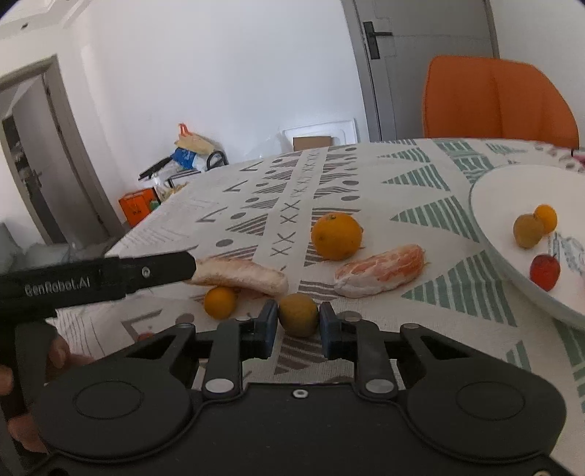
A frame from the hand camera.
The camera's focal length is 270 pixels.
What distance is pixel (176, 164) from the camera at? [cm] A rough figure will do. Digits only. 172
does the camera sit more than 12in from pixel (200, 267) No.
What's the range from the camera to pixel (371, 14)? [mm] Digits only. 1066
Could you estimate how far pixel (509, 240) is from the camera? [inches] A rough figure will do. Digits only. 6
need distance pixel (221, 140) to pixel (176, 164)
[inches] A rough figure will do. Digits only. 14
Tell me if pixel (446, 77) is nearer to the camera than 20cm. No.
